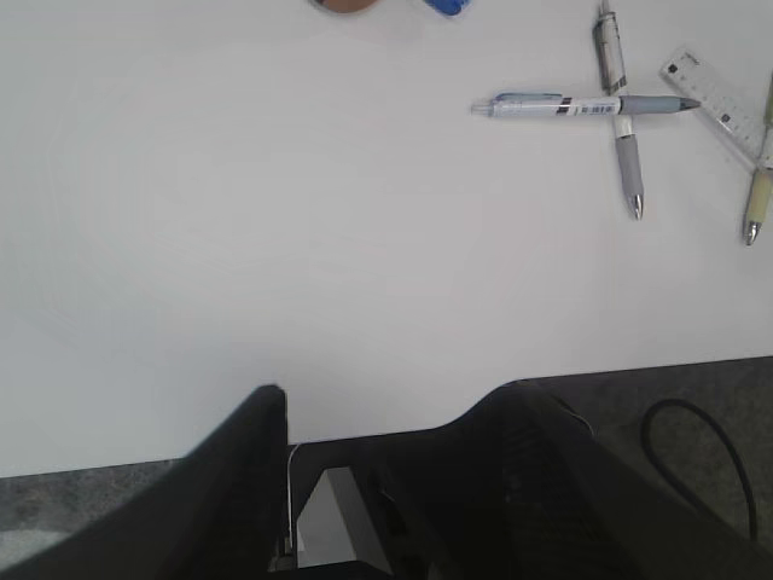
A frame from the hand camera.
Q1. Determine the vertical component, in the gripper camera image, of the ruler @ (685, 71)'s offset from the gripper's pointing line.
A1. Up 5 centimetres.

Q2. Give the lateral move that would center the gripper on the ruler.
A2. Right 20 centimetres.

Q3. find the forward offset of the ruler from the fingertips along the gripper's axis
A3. 34 centimetres.

